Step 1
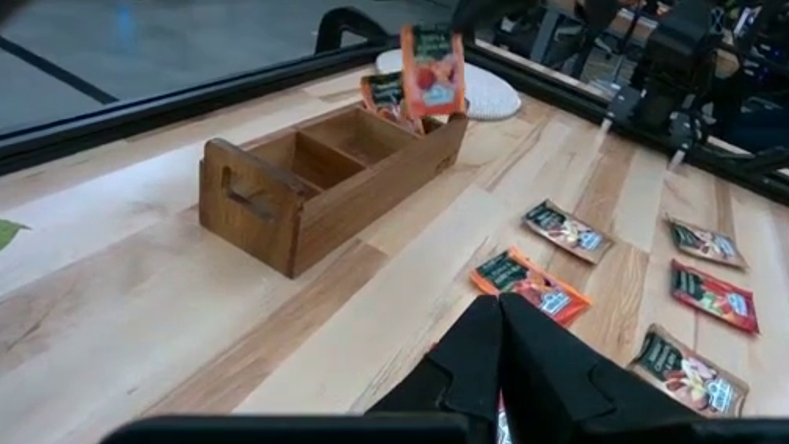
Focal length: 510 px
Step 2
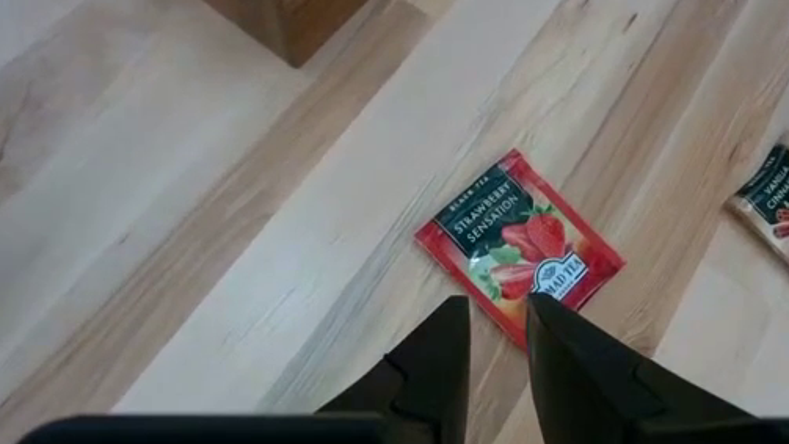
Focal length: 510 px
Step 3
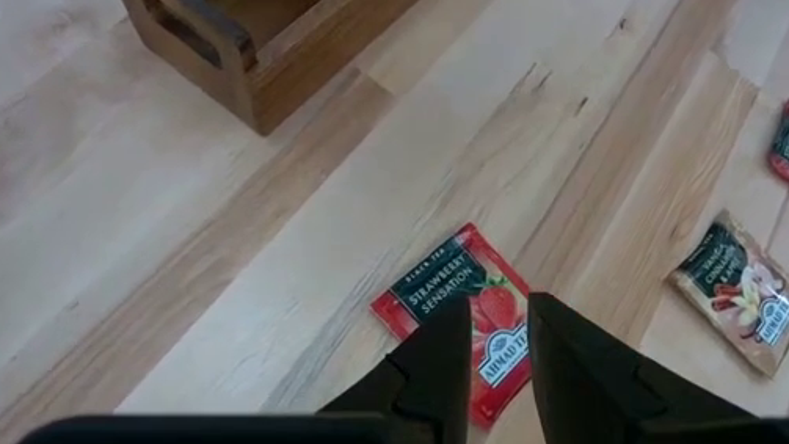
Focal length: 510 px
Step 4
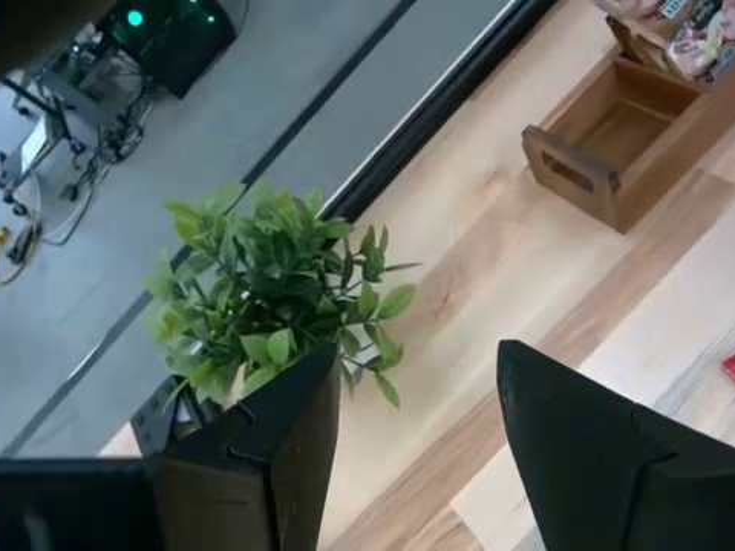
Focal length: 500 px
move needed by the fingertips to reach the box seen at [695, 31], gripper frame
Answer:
18.1 cm to the right, then 9.5 cm up, then 23.3 cm forward.
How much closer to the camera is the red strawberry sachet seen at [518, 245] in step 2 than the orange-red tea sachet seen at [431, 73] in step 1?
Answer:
19.5 cm.
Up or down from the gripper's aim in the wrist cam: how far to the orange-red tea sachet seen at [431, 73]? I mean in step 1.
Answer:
3.4 cm up.
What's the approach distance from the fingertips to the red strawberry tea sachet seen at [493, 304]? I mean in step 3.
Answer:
12.0 cm.
